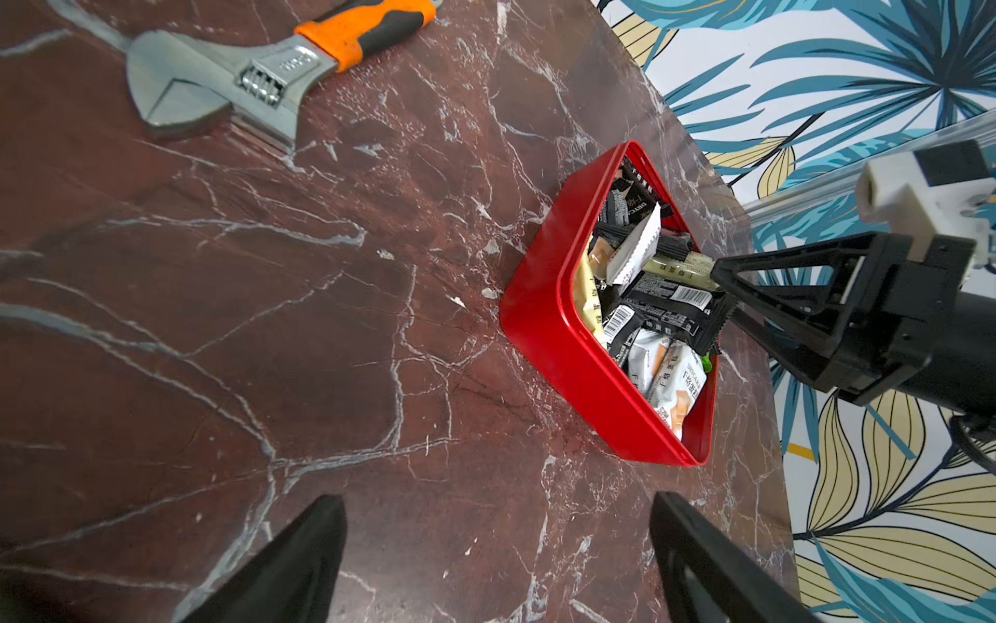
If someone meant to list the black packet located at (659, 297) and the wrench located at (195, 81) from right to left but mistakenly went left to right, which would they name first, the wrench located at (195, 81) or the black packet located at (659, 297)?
the wrench
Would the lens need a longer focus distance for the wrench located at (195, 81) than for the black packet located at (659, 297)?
no
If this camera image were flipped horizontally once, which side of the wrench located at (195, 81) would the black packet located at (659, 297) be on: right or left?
left
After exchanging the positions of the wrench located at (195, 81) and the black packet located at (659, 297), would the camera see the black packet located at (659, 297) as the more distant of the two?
no
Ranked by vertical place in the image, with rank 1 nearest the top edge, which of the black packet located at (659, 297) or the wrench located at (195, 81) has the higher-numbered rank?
the black packet
